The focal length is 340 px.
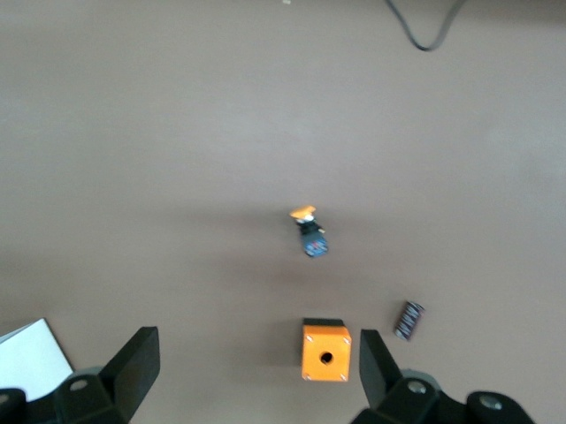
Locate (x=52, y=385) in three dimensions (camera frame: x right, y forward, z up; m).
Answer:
(-0.385, 0.562, -0.286)

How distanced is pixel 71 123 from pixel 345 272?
516mm

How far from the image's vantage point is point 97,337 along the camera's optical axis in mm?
600

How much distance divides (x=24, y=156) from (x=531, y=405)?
39.15 inches

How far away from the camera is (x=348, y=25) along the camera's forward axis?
536 millimetres

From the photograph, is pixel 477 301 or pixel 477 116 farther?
pixel 477 301

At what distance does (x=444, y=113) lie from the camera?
55.6cm

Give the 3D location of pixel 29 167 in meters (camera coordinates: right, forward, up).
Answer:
(-0.421, 0.558, 0.076)

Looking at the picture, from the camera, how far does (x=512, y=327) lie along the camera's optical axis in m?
0.610

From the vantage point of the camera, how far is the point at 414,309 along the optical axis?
0.579m

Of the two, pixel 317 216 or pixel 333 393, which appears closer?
pixel 317 216

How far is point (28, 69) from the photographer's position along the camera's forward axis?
537mm

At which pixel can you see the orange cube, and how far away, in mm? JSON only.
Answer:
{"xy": [326, 351], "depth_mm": 545}

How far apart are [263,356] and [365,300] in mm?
208

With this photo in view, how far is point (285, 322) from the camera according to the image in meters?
0.601

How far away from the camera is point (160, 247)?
58.0 cm

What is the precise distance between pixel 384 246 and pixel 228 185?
0.283 metres
